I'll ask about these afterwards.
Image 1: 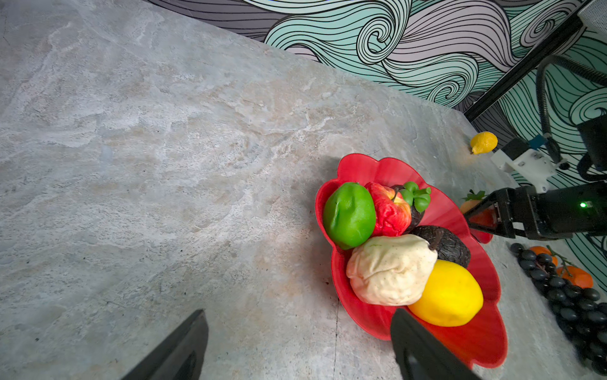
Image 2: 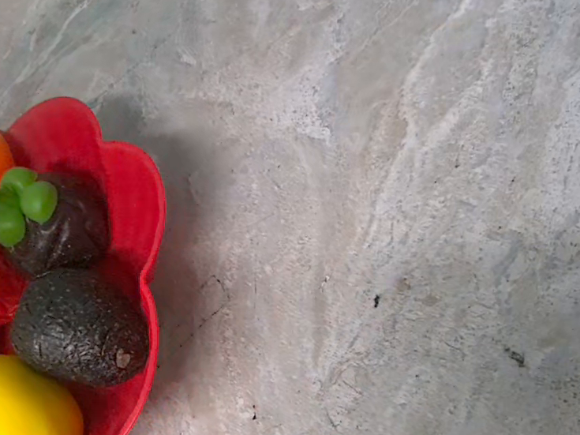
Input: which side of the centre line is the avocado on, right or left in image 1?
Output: right
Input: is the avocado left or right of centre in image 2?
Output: left
